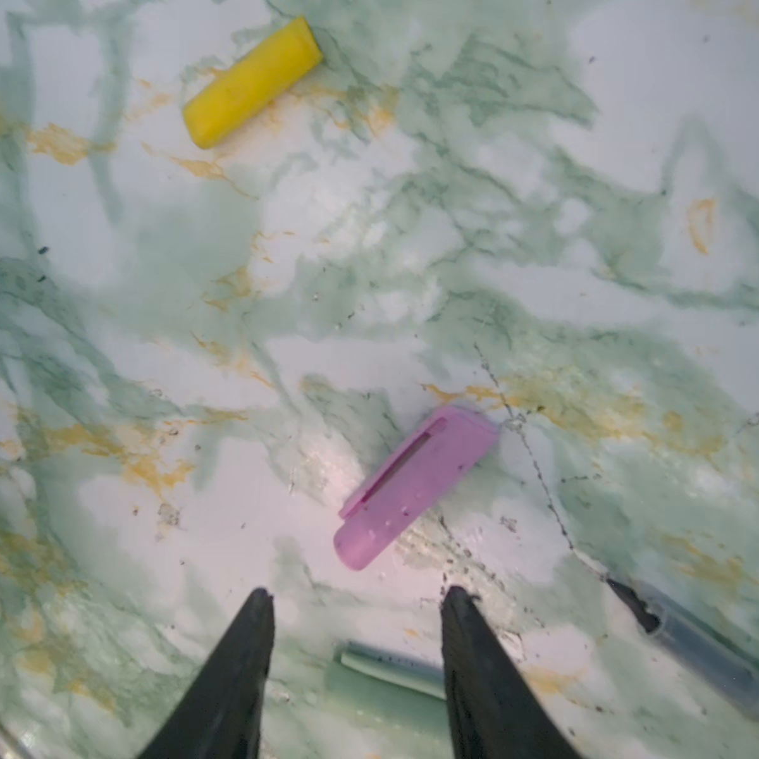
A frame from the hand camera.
Operator: How long is the yellow cap at (x=252, y=80) at its longest point? Measure in cm.
Robot: 4.2 cm
Operator: Which is the far one, the pale grey-green cap at (x=391, y=671) or the yellow cap at (x=252, y=80)?
Robot: the pale grey-green cap
Operator: i need the depth for the pink cap at (x=416, y=486)
Measure in cm.
Robot: 11.8 cm
